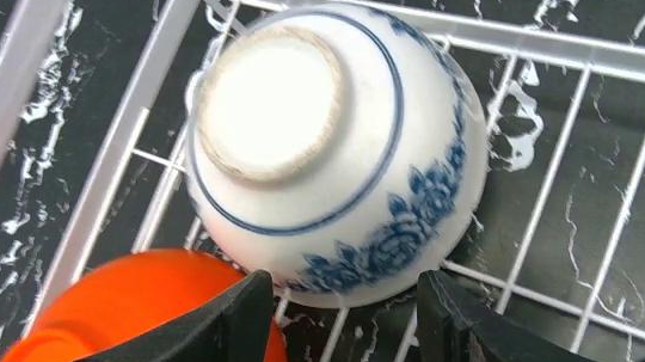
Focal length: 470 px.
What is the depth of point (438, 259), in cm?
16.7
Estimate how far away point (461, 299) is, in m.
0.113
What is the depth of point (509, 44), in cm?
17.7
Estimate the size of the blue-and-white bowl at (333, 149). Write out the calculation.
Actual size ≈ 10.0 cm
Edges: (215, 61), (456, 245)
Size in the image = √((456 − 215)² + (245 − 61)²) = 303 px
